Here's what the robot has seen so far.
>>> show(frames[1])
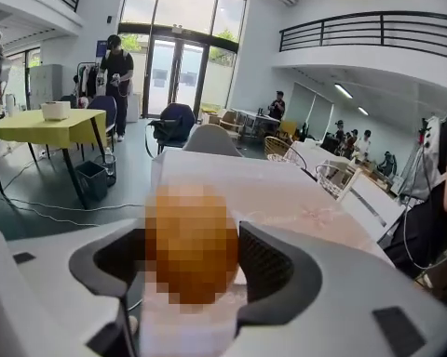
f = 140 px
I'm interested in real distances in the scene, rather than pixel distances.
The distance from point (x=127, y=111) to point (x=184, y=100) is 1.7 m.
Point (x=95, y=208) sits 0.9 m from the camera.
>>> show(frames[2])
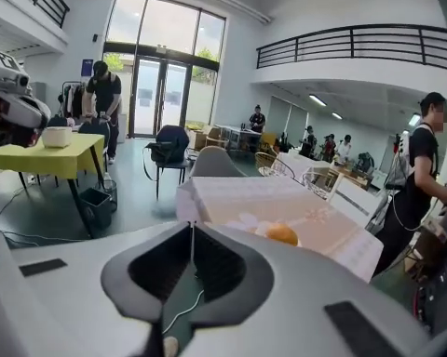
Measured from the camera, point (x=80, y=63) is 1.6 m away.
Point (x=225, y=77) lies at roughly 3.8 m from the camera.
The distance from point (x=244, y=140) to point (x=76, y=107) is 4.5 m.
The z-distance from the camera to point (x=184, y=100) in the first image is 3.7 m.
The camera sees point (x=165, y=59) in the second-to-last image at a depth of 2.8 m.
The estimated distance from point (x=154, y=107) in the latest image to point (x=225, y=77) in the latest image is 2.5 m.
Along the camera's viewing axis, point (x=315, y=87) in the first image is 4.7 m out.
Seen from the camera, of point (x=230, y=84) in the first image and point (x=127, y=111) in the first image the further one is point (x=230, y=84) in the first image.
